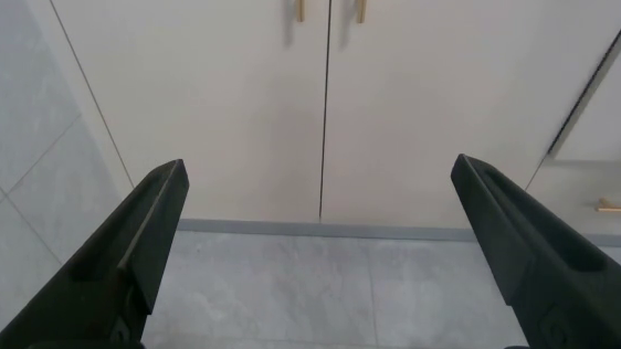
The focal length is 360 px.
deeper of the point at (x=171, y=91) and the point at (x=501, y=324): the point at (x=501, y=324)
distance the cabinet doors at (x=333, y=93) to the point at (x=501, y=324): 25.4 inches
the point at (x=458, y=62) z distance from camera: 22.7 inches
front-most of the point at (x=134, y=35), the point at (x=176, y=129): the point at (x=134, y=35)
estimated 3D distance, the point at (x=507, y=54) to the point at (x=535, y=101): 4.4 inches
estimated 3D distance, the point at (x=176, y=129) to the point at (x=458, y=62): 19.6 inches
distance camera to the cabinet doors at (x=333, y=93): 24.3 inches
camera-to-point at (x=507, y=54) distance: 22.3 inches
